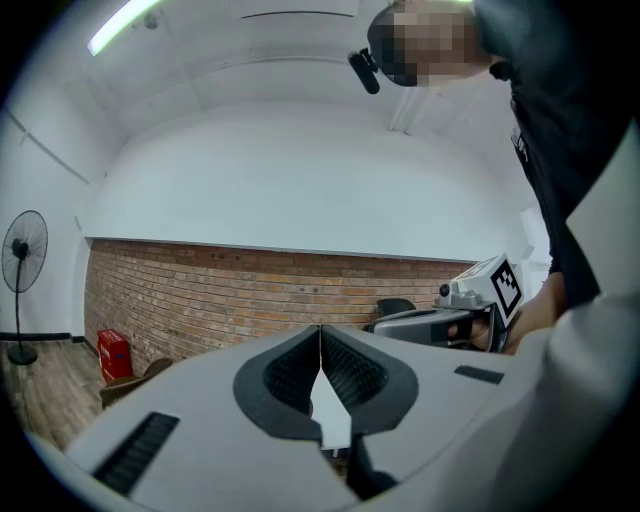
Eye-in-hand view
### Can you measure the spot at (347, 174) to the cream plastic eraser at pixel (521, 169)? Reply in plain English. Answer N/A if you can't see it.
N/A

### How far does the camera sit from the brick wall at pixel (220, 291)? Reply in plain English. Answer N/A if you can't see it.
About 882 millimeters.

